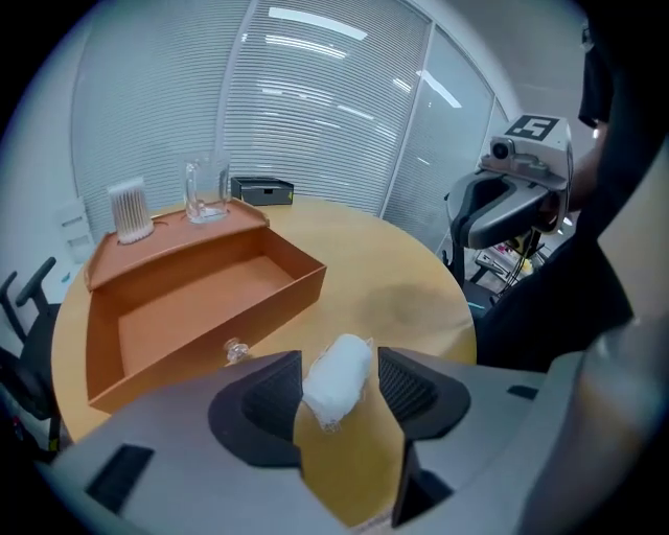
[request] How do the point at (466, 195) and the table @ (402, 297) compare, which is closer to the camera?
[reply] the point at (466, 195)
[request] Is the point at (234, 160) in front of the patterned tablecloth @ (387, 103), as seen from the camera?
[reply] not visible
